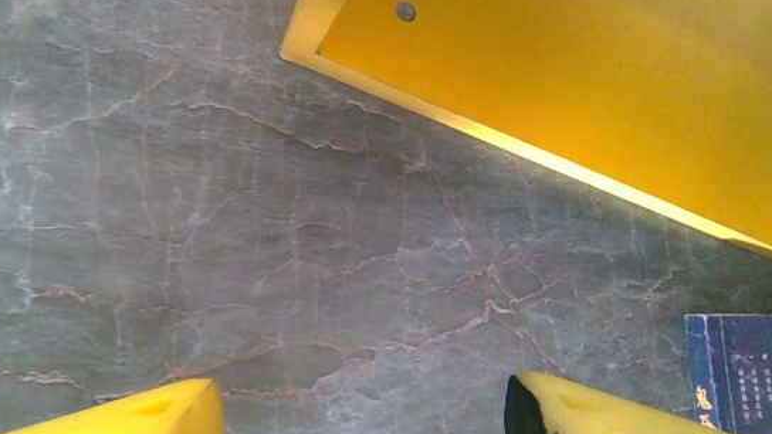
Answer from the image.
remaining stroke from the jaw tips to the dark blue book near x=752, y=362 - 13 centimetres
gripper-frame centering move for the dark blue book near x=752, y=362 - 18 centimetres to the right, then 11 centimetres down
